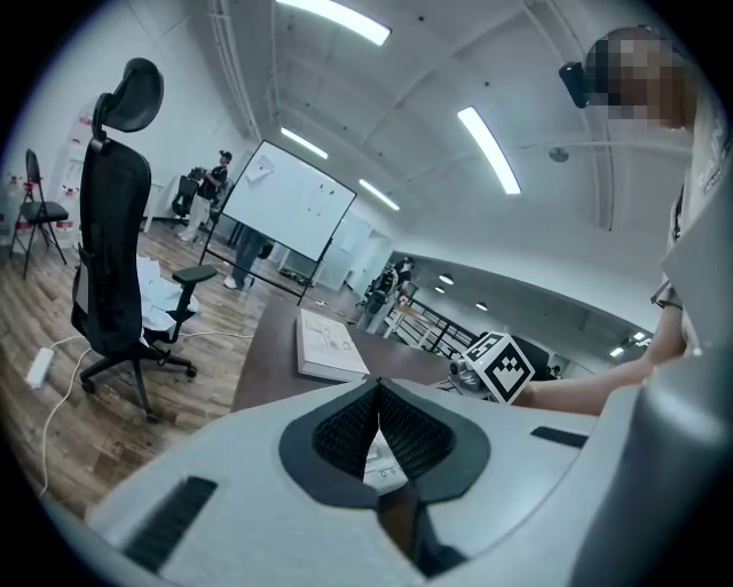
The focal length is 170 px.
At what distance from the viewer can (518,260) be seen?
2.393 m

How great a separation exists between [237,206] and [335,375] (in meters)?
1.987

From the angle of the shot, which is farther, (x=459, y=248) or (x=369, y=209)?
(x=369, y=209)

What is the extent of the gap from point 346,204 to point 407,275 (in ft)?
4.981

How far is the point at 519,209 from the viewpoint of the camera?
2536 mm

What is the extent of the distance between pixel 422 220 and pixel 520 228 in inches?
119.00

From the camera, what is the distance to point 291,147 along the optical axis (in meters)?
3.564

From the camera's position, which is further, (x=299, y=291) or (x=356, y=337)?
(x=299, y=291)

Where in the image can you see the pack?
[384, 459]

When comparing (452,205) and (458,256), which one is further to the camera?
(452,205)

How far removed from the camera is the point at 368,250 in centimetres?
534.2

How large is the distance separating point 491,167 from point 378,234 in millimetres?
3594

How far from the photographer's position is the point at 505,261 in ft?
8.482

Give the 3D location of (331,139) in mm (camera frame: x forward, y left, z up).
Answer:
(3621, 1103, 4083)

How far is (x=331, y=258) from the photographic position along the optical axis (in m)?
4.971

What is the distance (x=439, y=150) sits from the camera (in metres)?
2.650

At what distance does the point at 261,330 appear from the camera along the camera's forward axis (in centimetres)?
38.7

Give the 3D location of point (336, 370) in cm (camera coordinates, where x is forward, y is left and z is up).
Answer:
(37.1, 8.5, -17.7)
